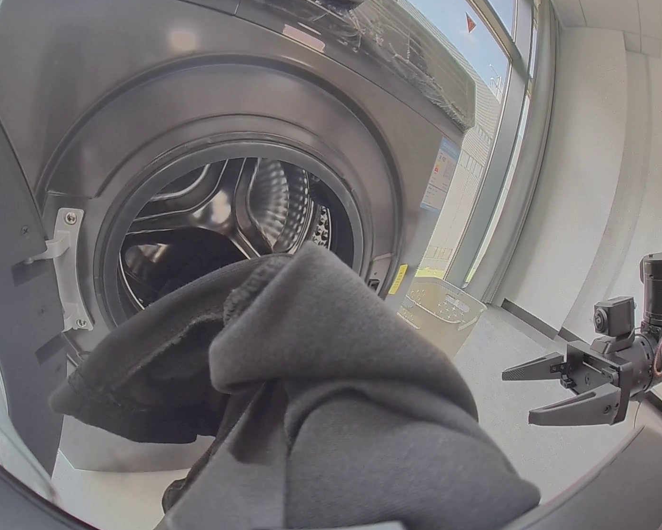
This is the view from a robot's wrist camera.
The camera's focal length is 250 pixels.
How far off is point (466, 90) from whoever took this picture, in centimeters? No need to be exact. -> approximately 31cm
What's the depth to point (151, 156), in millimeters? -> approximately 156mm
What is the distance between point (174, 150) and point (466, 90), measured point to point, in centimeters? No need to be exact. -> approximately 41cm
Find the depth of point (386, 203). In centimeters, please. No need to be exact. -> approximately 32cm
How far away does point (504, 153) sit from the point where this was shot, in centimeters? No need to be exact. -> approximately 166cm
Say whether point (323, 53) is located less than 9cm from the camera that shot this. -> no
